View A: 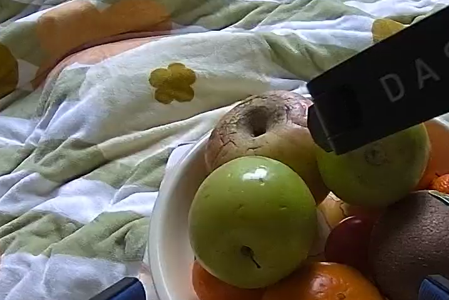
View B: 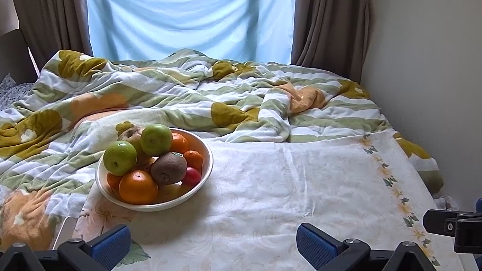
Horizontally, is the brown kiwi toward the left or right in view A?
Right.
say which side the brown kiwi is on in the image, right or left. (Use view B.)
Left.
